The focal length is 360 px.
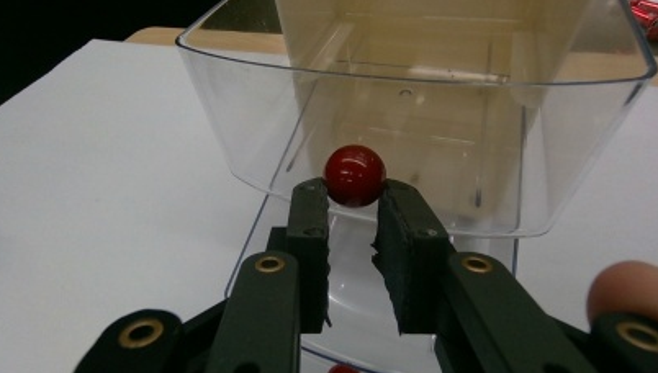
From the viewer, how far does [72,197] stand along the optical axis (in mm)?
308

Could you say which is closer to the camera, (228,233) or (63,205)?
(228,233)

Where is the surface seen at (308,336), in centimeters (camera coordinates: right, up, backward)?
(-1.2, -8.7, -20.7)

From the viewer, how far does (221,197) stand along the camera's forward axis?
0.946 feet

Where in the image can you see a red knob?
(354, 175)

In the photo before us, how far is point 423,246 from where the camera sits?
0.247ft

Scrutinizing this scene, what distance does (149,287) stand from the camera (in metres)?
0.24

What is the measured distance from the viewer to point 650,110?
0.30 metres

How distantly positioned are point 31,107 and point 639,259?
1.961 feet

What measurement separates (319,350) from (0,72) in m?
0.99

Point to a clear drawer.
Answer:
[223, 113]

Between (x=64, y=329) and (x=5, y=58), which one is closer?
(x=64, y=329)

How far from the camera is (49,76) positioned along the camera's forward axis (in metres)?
0.47

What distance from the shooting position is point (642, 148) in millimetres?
274

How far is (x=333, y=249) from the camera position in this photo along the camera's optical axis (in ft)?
0.80

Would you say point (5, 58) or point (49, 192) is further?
point (5, 58)

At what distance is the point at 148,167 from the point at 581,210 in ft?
1.14

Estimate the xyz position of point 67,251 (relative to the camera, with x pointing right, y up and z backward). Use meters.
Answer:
(-0.202, -0.050, -0.269)

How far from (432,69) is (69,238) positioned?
325 mm
